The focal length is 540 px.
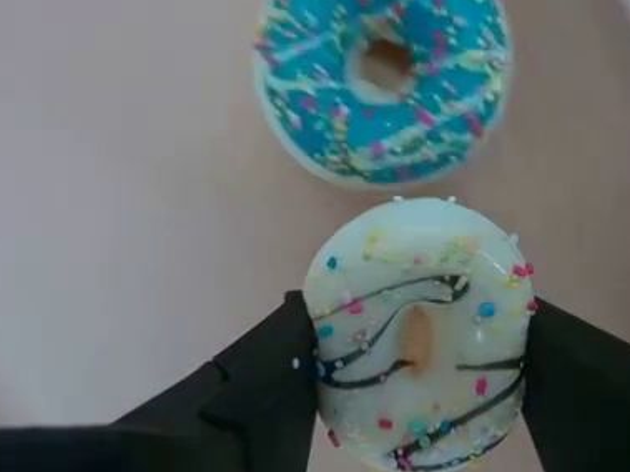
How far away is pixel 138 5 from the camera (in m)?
0.12

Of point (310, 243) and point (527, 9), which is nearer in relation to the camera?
point (527, 9)

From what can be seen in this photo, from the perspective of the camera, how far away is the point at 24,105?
4.92 inches

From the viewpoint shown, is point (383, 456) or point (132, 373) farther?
point (132, 373)

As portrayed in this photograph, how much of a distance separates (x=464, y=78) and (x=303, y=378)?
0.197ft

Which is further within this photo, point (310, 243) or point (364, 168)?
point (310, 243)

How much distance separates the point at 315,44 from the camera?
97 millimetres

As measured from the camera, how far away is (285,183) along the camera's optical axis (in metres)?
0.12

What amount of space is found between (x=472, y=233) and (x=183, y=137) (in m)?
0.07

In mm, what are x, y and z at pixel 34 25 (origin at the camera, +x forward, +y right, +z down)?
(120, -60, -45)

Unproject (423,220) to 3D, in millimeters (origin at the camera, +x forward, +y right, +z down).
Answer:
(92, 19, -3)

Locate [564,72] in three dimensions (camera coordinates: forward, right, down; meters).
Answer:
(0.099, 0.048, -0.032)

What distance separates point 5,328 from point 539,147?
129 millimetres

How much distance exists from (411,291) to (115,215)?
0.07 meters

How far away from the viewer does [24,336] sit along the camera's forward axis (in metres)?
0.14

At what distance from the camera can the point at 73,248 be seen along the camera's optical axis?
13.1 cm

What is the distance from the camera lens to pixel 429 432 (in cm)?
9.1

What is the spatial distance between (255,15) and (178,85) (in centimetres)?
2.2

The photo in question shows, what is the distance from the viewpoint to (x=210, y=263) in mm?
126

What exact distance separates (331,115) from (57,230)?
7.3 centimetres

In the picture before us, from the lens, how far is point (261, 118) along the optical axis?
0.12m
